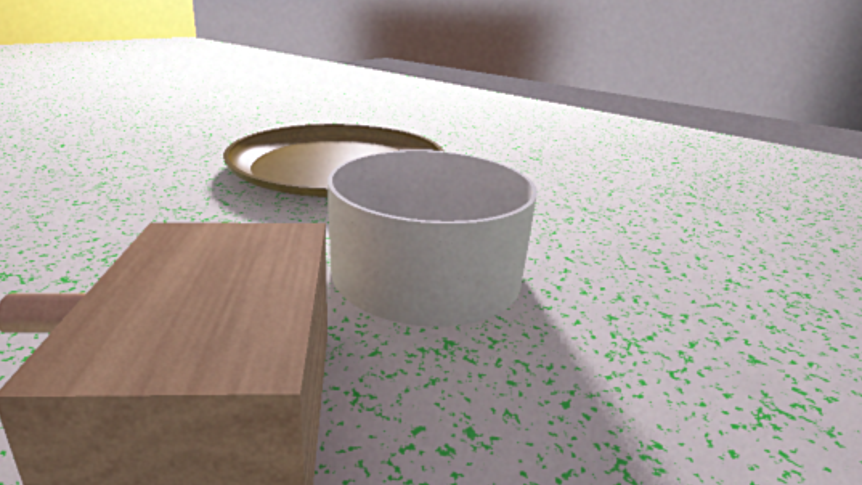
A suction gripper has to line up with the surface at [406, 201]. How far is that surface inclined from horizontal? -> 89 deg.
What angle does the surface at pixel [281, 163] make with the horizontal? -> 0 deg.
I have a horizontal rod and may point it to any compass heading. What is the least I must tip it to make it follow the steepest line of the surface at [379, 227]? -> 90 deg.
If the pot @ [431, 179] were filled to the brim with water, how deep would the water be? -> 2.0 in.
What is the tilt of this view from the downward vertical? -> 63 deg.
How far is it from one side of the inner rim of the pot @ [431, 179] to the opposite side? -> 3.9 in.
